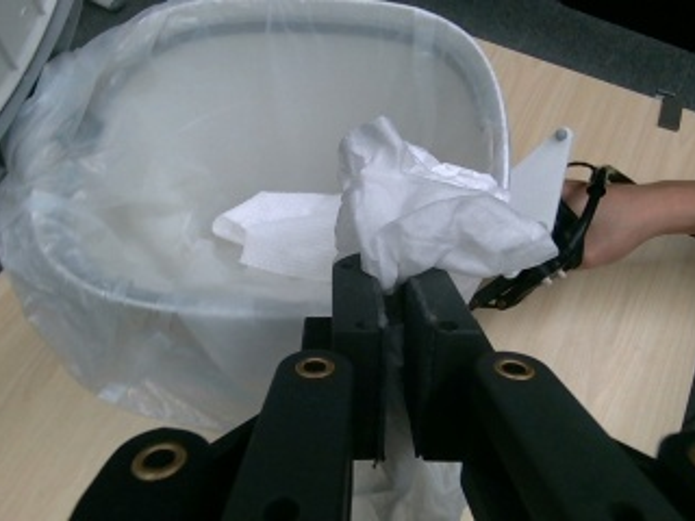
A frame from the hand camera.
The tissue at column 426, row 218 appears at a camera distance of 106 mm.
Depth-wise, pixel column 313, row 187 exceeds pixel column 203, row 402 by 82 mm.
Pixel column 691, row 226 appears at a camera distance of 355 mm.
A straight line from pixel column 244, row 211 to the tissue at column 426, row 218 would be 231 mm long.
